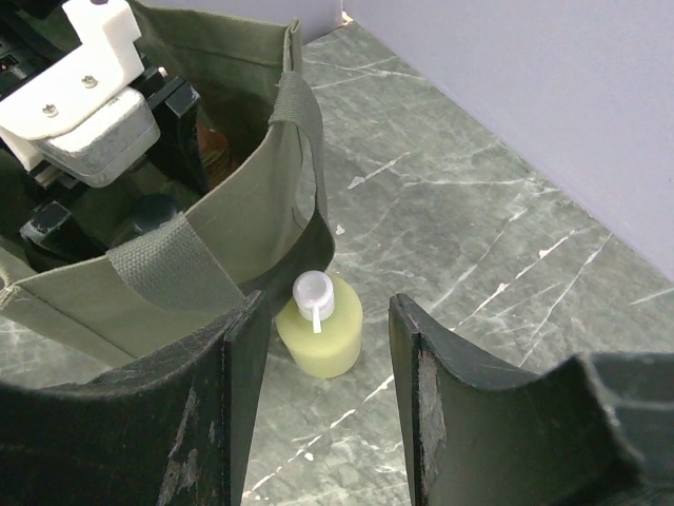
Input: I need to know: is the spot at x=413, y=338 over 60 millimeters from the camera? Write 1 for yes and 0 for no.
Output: 1
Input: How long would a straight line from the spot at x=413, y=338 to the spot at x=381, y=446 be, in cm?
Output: 35.7 centimeters
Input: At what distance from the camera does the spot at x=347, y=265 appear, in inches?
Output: 19.9 inches
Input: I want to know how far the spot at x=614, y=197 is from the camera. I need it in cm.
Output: 49.3 centimeters
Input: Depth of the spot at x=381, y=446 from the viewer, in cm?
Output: 41.3 centimeters
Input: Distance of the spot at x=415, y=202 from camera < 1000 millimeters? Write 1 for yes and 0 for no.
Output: 1
